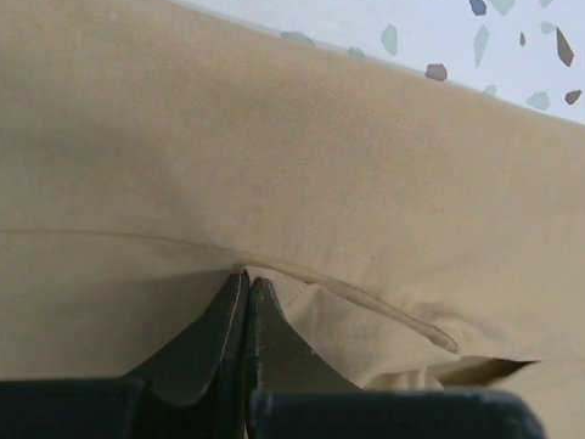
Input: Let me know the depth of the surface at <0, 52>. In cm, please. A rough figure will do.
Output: 10 cm
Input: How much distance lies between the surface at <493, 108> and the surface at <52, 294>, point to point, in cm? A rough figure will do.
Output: 16 cm
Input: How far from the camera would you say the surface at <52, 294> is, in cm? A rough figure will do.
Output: 13 cm
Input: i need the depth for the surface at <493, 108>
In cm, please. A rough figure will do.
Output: 18 cm
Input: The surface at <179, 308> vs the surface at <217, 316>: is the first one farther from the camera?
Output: yes
